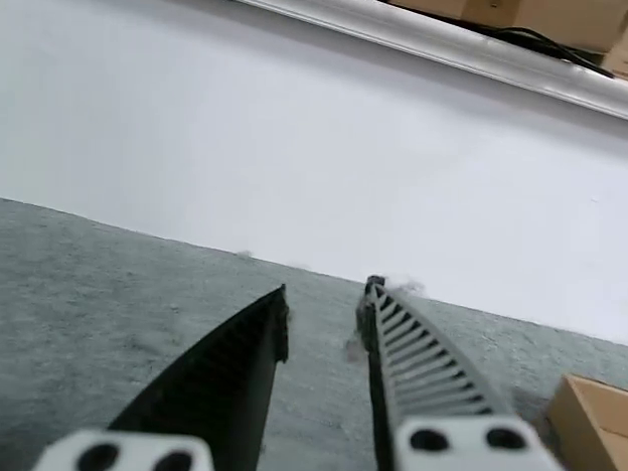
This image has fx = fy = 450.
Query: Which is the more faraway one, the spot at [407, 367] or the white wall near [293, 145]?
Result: The white wall near [293, 145]
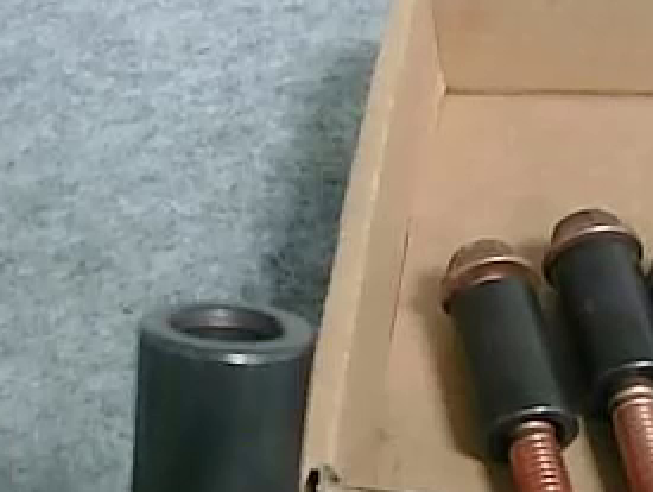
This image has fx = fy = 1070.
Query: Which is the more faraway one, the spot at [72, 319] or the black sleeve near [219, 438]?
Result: The spot at [72, 319]
